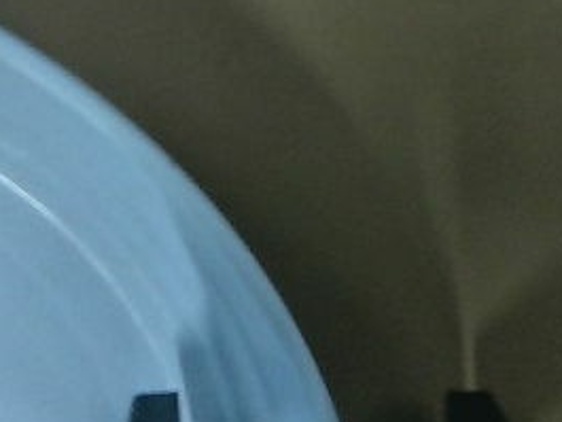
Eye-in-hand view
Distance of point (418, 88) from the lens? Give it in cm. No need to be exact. 14 cm
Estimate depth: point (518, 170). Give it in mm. 149 mm
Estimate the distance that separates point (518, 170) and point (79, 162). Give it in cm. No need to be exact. 6 cm
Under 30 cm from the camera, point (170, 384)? yes
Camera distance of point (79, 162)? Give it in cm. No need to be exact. 14 cm
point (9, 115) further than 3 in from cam yes
